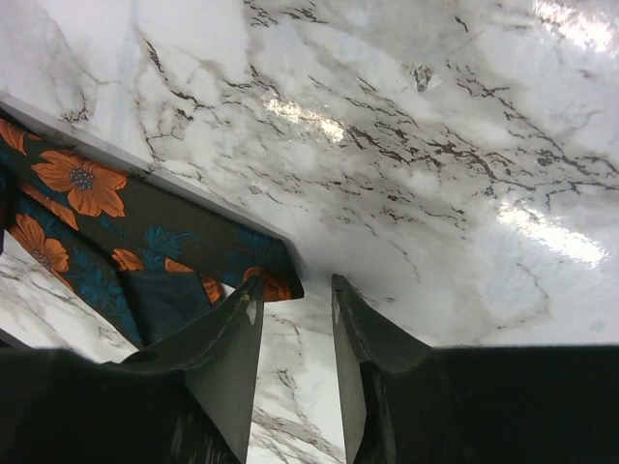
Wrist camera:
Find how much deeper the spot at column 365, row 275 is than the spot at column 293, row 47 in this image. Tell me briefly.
Just about 0.031 m.
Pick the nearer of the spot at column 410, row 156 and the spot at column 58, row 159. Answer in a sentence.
The spot at column 410, row 156 sits closer.
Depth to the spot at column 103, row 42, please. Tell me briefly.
Close to 0.135 m.
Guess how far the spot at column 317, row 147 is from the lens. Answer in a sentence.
Its depth is about 0.128 m.
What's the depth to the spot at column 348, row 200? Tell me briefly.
0.133 m.
